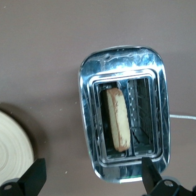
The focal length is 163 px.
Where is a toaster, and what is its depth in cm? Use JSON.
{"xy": [122, 63], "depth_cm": 27.2}
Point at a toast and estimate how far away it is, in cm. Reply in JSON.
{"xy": [118, 119], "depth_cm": 25.3}
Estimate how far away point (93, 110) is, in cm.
28.8
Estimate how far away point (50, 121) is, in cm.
47.2
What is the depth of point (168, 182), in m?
0.10
